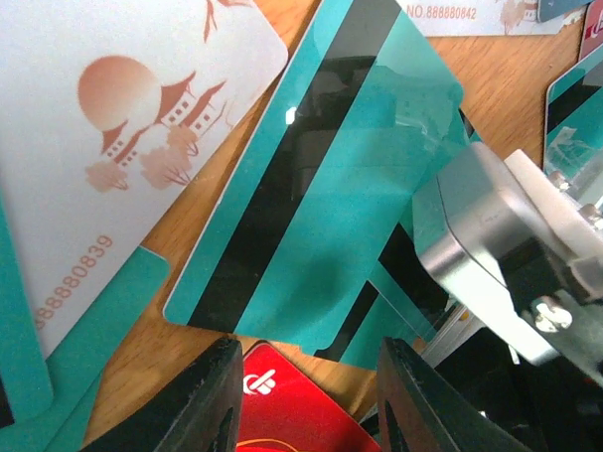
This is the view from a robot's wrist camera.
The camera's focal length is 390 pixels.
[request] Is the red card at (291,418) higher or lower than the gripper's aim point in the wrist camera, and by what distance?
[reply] 3.3 centimeters down
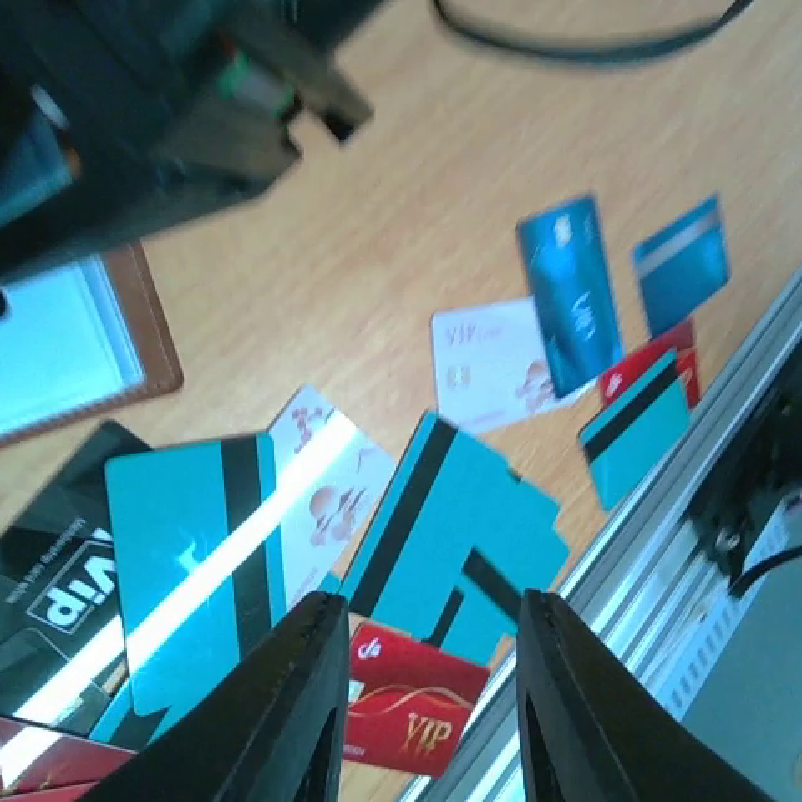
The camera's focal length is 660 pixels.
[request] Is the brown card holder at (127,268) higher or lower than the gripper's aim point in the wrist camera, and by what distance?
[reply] 2.2 centimeters up
